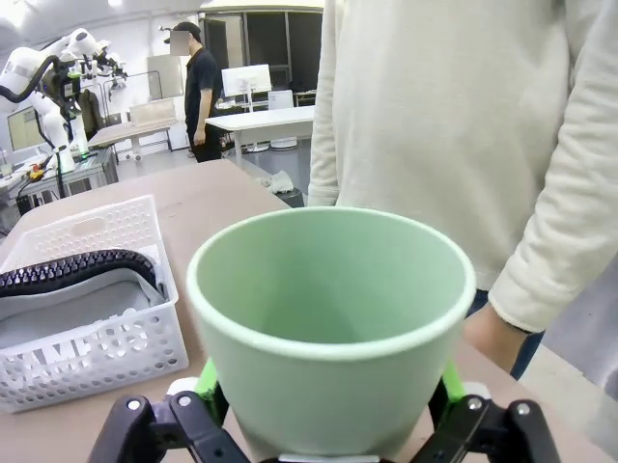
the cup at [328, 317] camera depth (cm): 13.9
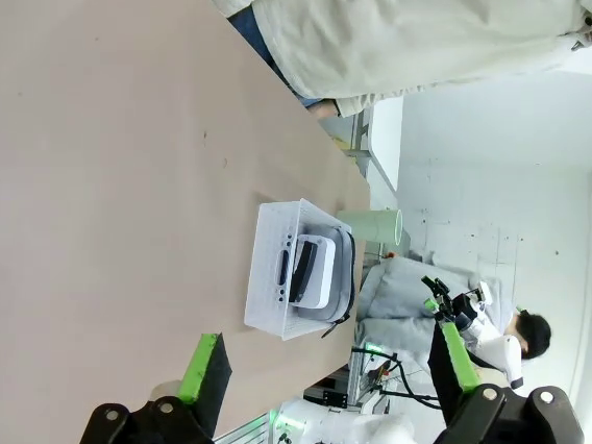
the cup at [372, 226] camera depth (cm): 88.8
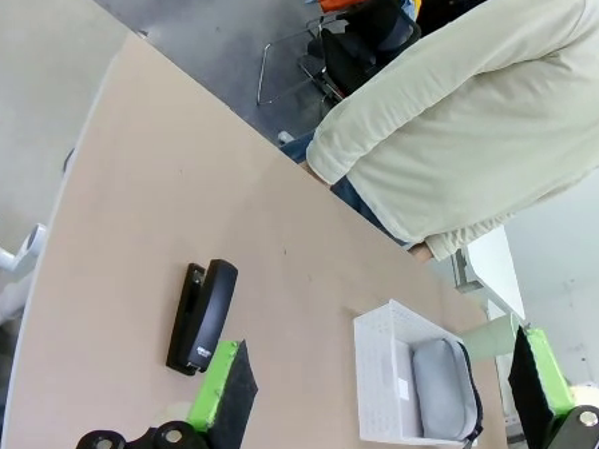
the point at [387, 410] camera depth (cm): 64.5
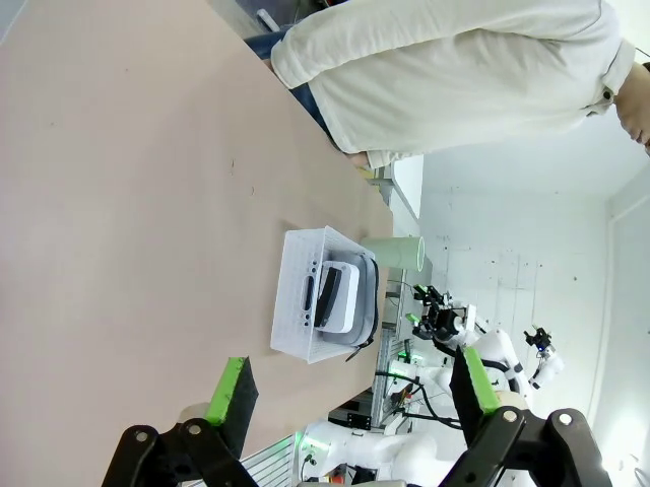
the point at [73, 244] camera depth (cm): 25.8
